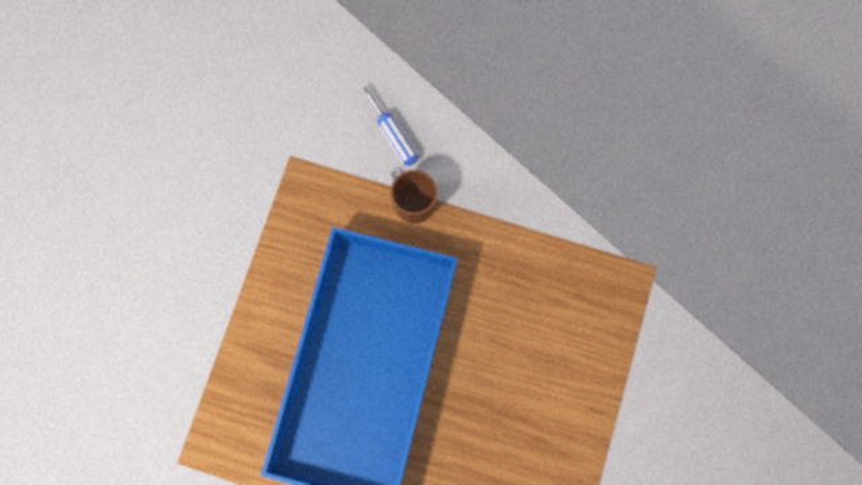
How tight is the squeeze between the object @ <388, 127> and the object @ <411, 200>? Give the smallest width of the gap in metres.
0.02
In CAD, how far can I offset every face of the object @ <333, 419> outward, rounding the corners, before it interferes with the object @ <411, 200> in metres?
0.03
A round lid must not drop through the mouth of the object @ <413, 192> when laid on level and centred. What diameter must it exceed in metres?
0.05
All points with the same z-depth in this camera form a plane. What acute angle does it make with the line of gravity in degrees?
78
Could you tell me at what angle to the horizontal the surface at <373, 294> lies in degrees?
0
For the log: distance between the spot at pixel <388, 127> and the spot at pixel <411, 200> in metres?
0.09
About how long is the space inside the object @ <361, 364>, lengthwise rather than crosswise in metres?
0.26
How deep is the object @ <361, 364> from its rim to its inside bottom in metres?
0.04
